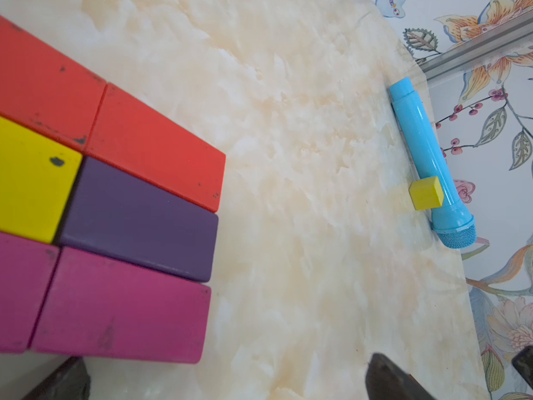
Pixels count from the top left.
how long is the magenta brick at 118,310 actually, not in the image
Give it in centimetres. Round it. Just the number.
6
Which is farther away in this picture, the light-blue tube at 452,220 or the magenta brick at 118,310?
light-blue tube
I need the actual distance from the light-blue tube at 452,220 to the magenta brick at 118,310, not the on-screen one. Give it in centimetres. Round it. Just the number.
45
